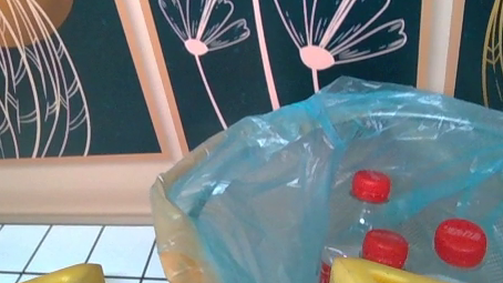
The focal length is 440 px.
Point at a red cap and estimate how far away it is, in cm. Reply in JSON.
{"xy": [461, 239], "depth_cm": 28.5}
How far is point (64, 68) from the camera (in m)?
0.611
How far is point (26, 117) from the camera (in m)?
0.676
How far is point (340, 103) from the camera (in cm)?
35.5
